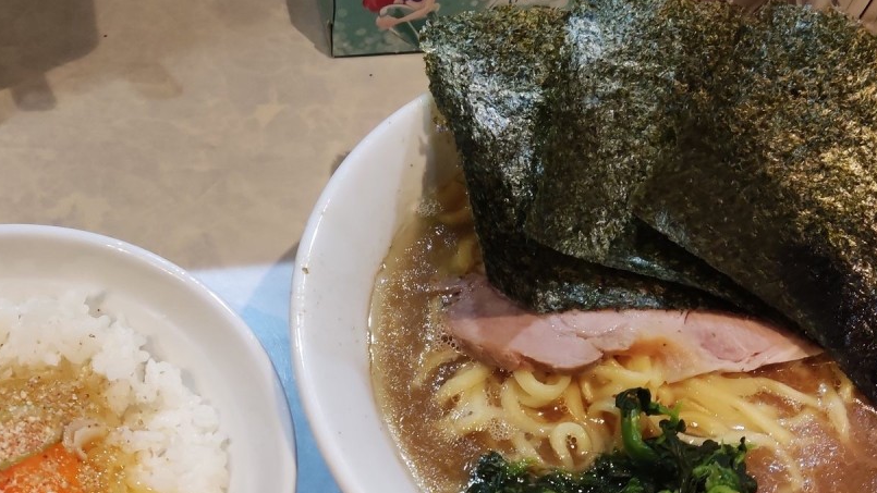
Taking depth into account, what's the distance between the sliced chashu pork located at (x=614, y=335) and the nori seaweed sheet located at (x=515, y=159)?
2.2 inches
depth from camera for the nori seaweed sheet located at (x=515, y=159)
13.4 inches
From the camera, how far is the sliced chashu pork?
13.8 inches
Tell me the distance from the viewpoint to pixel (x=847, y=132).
13.2 inches
